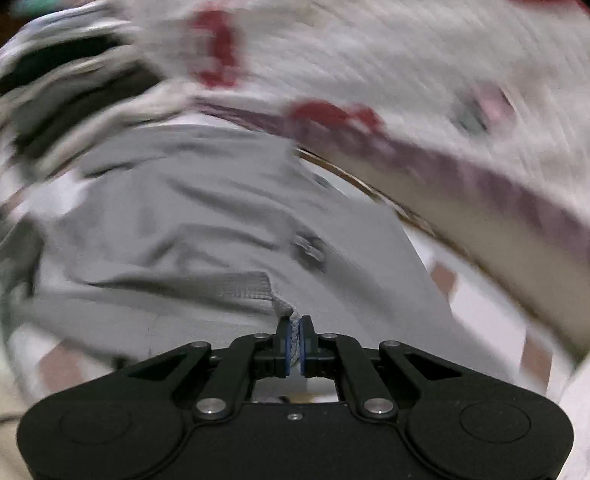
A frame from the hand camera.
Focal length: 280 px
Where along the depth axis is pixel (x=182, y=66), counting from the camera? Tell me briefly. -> 24 inches from the camera.
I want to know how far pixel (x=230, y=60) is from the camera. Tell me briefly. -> 19 inches.
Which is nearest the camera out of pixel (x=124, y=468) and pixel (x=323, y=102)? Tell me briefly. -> Pixel (x=124, y=468).
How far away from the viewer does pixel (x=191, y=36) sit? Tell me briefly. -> 20 inches from the camera.
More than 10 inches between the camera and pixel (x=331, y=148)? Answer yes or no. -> Yes.
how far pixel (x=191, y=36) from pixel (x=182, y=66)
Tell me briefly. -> It's about 4 inches.
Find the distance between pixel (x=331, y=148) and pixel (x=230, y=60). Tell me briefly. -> approx 12 inches
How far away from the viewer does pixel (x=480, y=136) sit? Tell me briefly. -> Approximately 11 inches.
